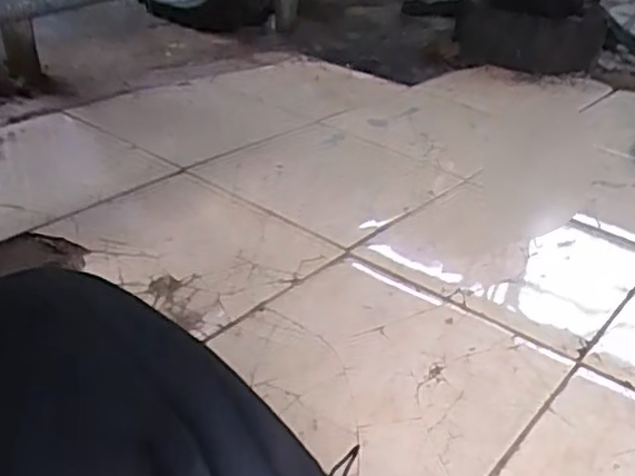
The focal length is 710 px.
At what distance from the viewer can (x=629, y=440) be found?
2.726 feet

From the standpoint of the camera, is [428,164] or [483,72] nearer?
[428,164]

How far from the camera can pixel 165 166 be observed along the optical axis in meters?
1.258

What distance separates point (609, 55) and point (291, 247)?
4.621 feet

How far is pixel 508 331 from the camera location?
1004mm

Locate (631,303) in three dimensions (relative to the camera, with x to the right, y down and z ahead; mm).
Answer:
(487, 101, 1073)

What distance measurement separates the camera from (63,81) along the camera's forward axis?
1.594m

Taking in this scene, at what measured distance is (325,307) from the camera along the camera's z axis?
101.3 cm

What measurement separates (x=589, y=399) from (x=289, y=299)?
1.404ft

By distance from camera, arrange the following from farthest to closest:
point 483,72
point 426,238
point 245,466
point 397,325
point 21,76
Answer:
point 483,72, point 21,76, point 426,238, point 397,325, point 245,466

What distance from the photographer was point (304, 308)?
1009mm

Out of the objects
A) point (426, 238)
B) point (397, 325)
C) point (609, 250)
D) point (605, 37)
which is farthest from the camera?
point (605, 37)

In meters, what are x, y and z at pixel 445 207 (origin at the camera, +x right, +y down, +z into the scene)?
(0.251, -0.060, 1.373)

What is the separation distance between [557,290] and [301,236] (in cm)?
43.8

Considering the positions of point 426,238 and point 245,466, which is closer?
point 245,466

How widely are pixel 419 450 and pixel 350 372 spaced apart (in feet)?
0.486

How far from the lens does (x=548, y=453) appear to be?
31.59 inches

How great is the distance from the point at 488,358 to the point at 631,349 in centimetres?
21.8

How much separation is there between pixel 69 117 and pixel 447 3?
1098 millimetres

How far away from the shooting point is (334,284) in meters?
1.068

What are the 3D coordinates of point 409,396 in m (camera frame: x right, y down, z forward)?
(0.115, 0.198, 0.874)

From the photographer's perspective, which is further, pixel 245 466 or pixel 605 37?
pixel 605 37

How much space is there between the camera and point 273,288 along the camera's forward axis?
1038 millimetres
